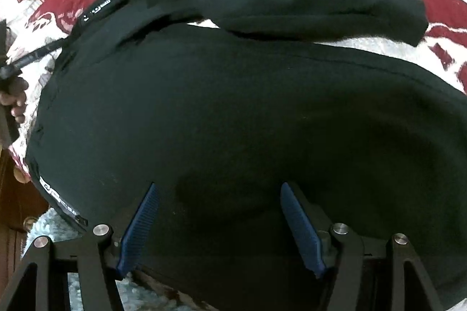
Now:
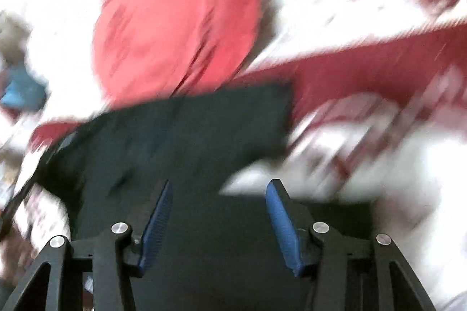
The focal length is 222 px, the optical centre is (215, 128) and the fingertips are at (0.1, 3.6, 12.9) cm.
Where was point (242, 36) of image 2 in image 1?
out of view
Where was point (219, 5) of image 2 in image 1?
out of view
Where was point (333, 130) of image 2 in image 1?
[454, 45]
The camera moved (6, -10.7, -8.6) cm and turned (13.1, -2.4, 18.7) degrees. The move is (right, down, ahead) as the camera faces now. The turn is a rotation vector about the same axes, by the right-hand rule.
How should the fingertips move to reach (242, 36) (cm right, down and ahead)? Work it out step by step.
Same point in image 1: out of view, so can't triangulate
Estimated depth ≈ 29.9 cm
Right of the camera ≈ 3.9 cm
Down from the camera ≈ -13.3 cm
Offset = (right, down, depth) − fingertips = (3.9, -13.3, 29.9) − (0.1, 3.6, 12.9) = (3.8, -16.9, 17.0) cm
Is that point where the fingertips would close? no
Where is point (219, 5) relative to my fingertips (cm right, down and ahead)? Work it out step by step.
Same point in image 1: out of view, so can't triangulate
Estimated depth ≈ 27.8 cm
Right of the camera ≈ 0.6 cm
Down from the camera ≈ -17.3 cm
Offset = (right, down, depth) − fingertips = (0.6, -17.3, 27.8) − (0.1, 3.6, 12.9) = (0.5, -20.9, 14.9) cm
Is that point where the fingertips would close? no
